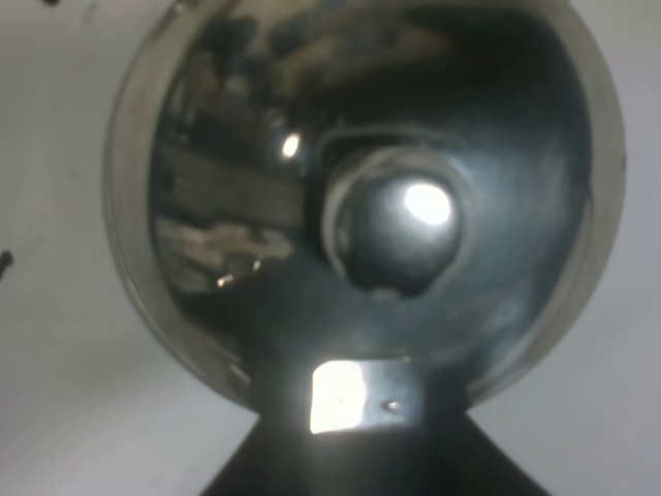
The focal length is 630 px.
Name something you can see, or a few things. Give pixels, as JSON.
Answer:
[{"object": "lid knob", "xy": [398, 221]}]

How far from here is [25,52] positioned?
0.140m

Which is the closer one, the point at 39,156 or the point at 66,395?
the point at 39,156

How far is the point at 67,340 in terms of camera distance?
183mm

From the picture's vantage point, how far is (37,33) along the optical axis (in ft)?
0.462

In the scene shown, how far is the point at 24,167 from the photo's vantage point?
15.1 cm

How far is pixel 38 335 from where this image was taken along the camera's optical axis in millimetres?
174

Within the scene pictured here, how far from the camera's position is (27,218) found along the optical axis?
0.515 ft

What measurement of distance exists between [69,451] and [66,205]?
85mm

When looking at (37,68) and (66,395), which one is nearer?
(37,68)

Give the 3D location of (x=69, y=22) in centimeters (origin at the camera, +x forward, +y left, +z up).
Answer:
(14.6, 6.1, 5.2)

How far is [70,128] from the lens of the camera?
157mm

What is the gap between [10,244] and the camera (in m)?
0.156

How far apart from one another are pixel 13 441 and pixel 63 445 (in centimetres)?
2.0

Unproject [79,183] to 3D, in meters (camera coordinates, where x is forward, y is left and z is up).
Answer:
(0.165, 0.066, 0.017)

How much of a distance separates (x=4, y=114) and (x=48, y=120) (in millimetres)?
11
